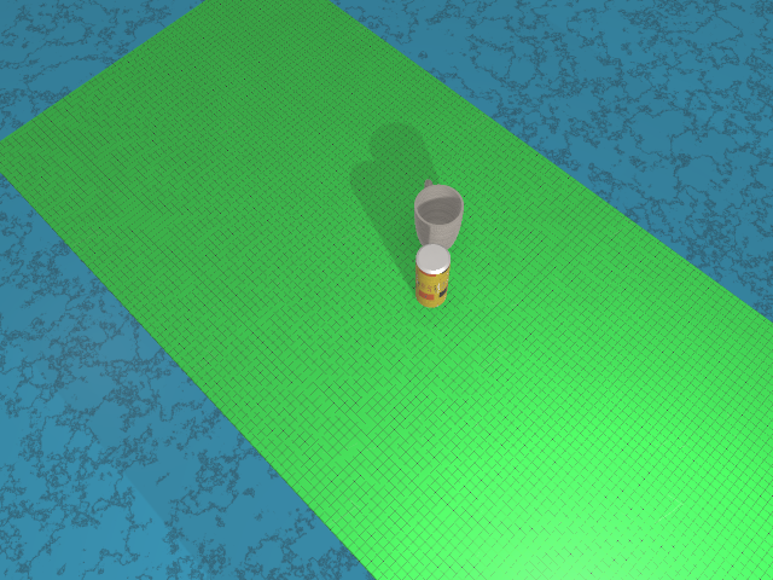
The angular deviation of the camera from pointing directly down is 25°.
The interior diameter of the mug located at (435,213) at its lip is 7.3 cm.
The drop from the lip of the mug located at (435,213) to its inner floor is 9.8 cm.
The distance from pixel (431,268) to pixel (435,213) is 20.0 cm.
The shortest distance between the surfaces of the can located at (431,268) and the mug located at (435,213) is 4.7 cm.
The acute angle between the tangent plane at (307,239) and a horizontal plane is 0°.
